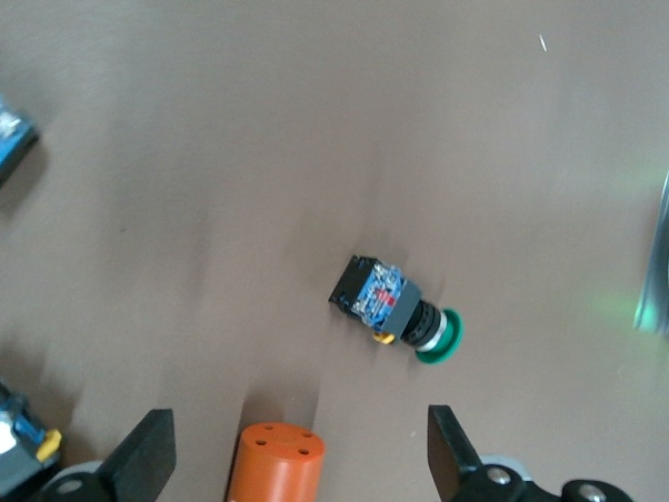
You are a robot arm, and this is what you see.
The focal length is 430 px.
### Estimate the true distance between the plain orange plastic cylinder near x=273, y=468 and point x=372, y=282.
Approx. 10.6 centimeters

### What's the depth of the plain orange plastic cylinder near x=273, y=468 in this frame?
Approx. 20.7 centimeters

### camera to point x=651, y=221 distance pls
Approx. 41.3 centimeters

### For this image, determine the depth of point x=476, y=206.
Approx. 30.5 centimeters

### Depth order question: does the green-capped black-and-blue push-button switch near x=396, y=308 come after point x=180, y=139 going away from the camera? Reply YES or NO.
YES

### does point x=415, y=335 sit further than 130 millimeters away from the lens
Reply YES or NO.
YES

